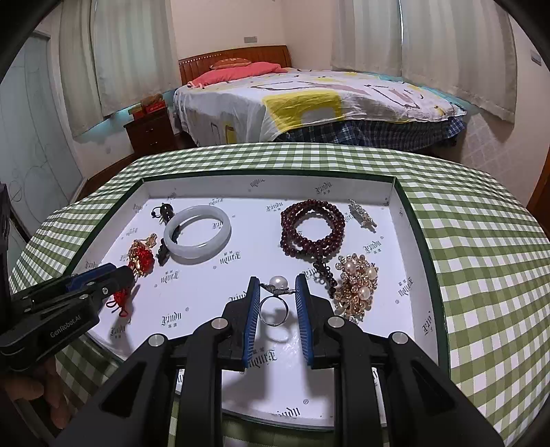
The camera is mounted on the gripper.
- What's the range from the camera to point [344, 290]?
- About 14.0 cm.
- Looking at this photo, is point [434, 97] or point [285, 55] farther from where the picture was taken?
- Point [285, 55], it's more distant.
- Check: point [404, 97] nearer than 30 cm to camera? Write 1 for yes and 0 for no.
- 0
- What's the camera's distance to point [305, 195]?
- It's 22.3 cm away.
- Estimate the distance between the camera and point [439, 247].
- Roughly 16.4 cm.
- What is the distance between the camera and point [267, 302]?
- It's about 14.6 cm away.
- I'd like to know the distance between point [267, 302] and point [344, 290].
- That's roughly 5.6 cm.
